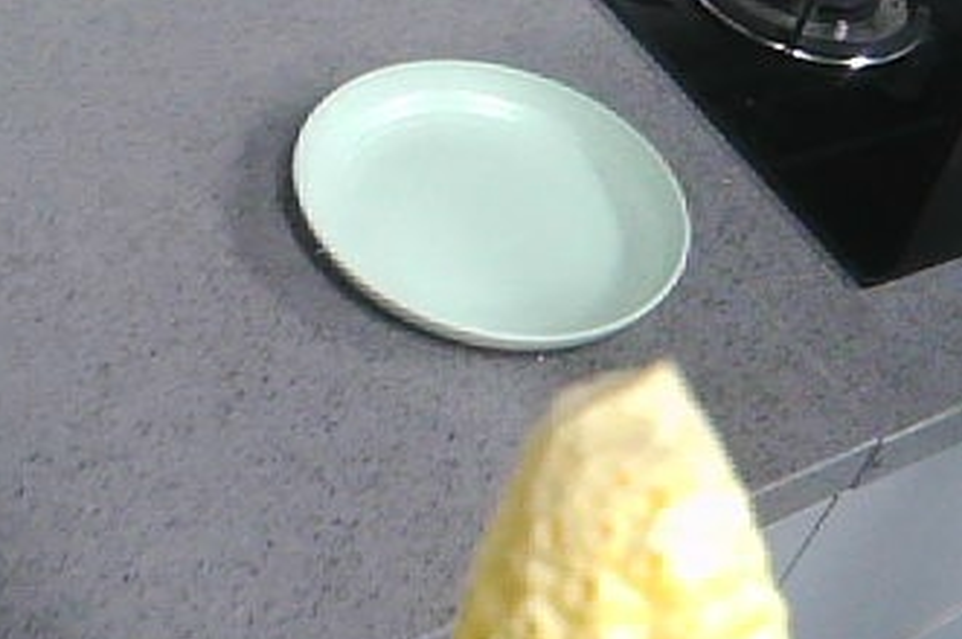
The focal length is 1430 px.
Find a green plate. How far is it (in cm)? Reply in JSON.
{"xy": [475, 193], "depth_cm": 72.5}
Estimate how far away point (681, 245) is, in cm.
71.5
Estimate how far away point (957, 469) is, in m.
0.82
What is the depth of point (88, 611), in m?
0.53
